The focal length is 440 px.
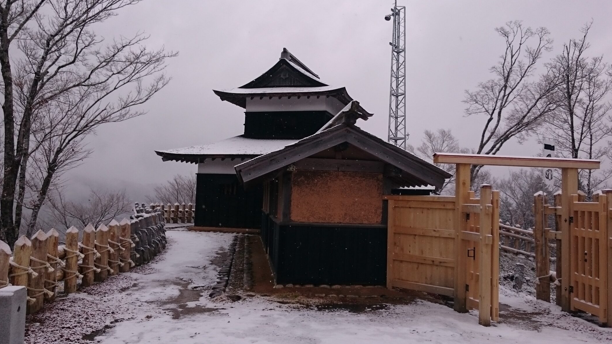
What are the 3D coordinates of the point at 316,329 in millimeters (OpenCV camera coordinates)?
(148, 2140, 6019)

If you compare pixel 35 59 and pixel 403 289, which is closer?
pixel 403 289

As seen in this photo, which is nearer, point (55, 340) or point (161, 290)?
point (55, 340)

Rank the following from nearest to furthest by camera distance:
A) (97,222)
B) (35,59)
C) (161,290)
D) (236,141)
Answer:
(161,290)
(35,59)
(236,141)
(97,222)

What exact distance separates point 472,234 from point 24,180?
14.7 meters

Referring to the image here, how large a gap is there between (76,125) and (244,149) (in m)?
6.60

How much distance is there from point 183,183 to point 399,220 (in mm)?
43978

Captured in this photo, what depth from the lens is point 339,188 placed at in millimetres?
8571

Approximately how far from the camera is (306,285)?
862 cm

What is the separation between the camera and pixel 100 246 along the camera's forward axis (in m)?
9.02

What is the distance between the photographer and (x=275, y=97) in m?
21.0

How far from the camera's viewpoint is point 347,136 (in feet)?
25.9

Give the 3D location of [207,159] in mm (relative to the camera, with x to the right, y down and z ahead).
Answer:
(-4464, -557, 20046)

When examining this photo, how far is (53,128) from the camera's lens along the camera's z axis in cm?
1636

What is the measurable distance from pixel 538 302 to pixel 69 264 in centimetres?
848

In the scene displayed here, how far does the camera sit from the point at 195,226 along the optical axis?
20485 mm

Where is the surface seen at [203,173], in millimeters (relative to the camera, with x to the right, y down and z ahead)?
(-4710, 66, 20271)

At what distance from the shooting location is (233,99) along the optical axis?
71.0ft

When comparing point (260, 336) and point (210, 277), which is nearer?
point (260, 336)

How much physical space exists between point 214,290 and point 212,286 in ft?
1.82

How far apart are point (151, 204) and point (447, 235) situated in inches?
849

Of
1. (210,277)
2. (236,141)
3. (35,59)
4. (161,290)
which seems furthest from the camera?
(236,141)

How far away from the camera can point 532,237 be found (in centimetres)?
1870
